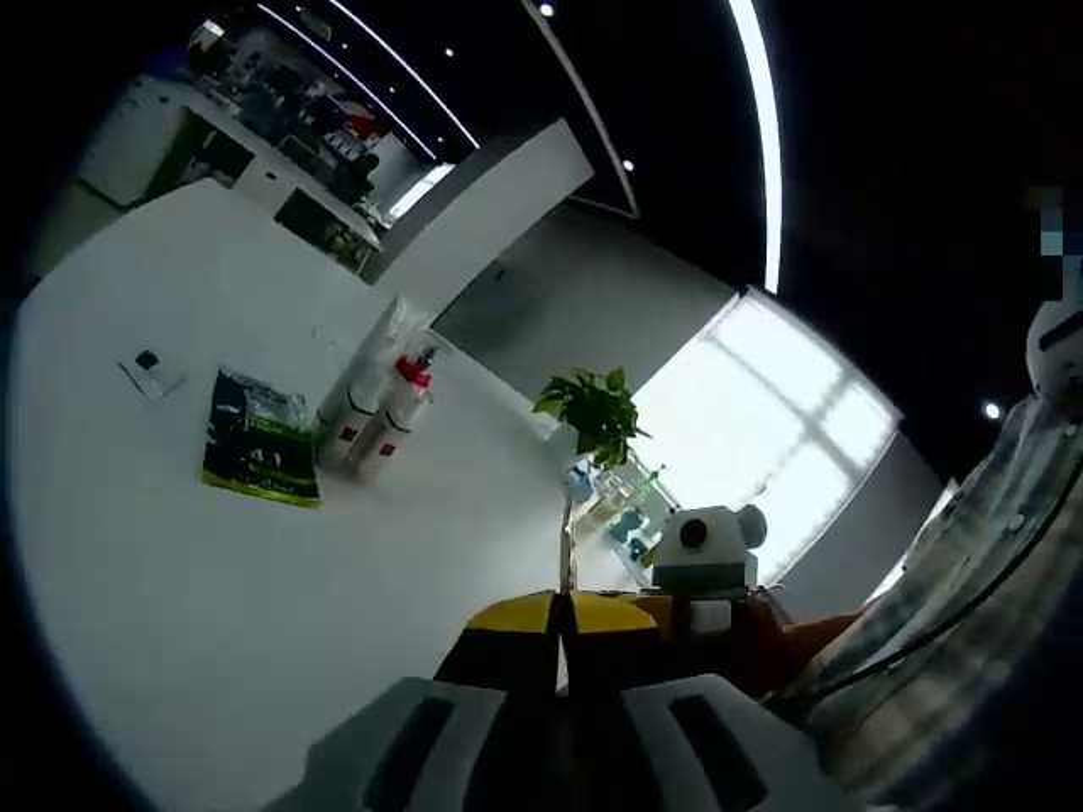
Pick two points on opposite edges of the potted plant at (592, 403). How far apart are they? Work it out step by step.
Physical size ≈ 30.2 cm
Edge pixels: (566, 377), (628, 439)
Apparent size = sqrt((628 - 566)^2 + (439 - 377)^2) = 88 px
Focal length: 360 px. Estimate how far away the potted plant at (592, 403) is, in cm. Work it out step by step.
Depth = focal length * physical size / apparent size = 360 * 30.2 / 88 = 123.5 cm
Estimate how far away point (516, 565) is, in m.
0.476
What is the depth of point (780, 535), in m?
2.041
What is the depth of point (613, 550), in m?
0.900
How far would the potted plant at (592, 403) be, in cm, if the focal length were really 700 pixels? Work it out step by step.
Depth = focal length * physical size / apparent size = 700 * 30.2 / 88 = 240.2 cm
